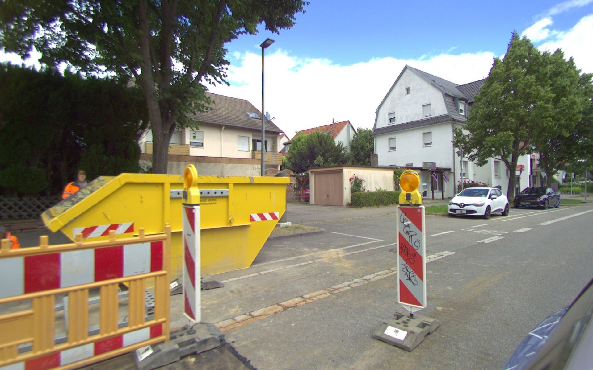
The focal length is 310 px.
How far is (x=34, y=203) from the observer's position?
869cm

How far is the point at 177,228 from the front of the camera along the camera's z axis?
4823 millimetres

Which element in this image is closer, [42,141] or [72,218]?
[72,218]

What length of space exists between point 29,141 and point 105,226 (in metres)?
6.59

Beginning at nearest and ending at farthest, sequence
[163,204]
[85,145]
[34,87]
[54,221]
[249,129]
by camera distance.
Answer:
1. [54,221]
2. [163,204]
3. [34,87]
4. [85,145]
5. [249,129]

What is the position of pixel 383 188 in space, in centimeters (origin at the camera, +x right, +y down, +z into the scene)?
(637, 47, 2142)

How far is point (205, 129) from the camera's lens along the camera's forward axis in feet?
80.3

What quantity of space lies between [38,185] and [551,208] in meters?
25.6

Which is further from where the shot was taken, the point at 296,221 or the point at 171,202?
the point at 296,221

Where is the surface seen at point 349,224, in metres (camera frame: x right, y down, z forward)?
(2.17, 1.58, 11.72)

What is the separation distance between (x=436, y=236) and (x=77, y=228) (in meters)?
8.70

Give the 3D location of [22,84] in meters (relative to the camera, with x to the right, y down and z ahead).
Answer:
(-6.96, -2.40, 7.90)

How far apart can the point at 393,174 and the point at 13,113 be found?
68.4 feet

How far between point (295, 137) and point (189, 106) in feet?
89.1

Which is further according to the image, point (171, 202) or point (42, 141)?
point (42, 141)

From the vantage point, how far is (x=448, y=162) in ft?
97.7

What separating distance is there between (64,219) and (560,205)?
27732 millimetres

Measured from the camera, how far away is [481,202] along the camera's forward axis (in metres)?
14.1

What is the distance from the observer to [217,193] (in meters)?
5.21

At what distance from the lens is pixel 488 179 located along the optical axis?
31.1m

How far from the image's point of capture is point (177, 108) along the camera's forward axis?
7343 mm

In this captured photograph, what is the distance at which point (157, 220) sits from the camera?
15.2 ft

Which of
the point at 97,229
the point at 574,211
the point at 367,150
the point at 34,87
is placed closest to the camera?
the point at 97,229
